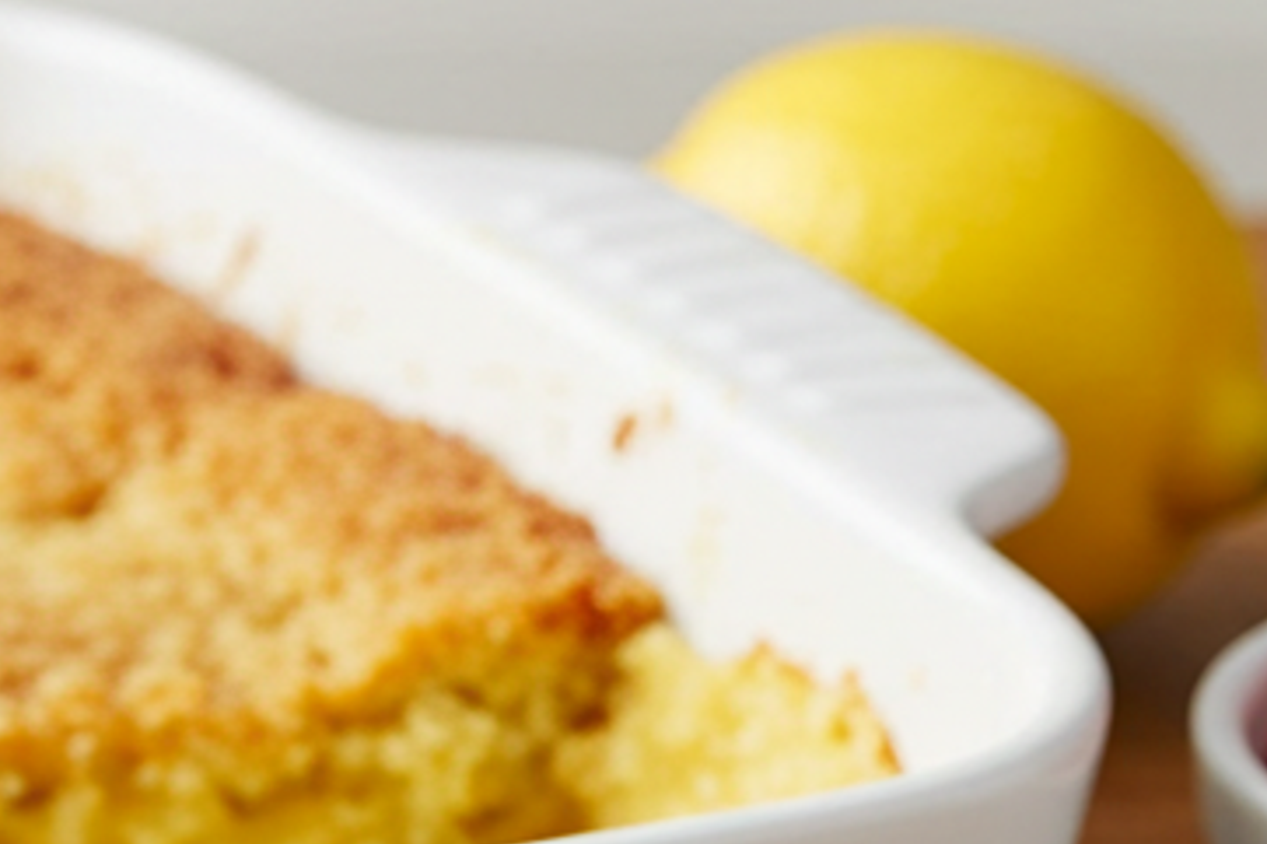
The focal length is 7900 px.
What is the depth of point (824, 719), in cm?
77.6
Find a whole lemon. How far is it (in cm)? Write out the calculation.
Pixel: (1027, 271)
Edges: (799, 50), (1265, 495)
Apparent size = √((1265 - 799)² + (495 - 50)²) = 644 px
True size ≈ 7.2 cm
Depth = focal length × true size / apparent size = 7900 × 7.2 / 644 = 88.3 cm
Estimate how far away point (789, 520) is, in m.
0.786
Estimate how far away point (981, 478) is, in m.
0.771
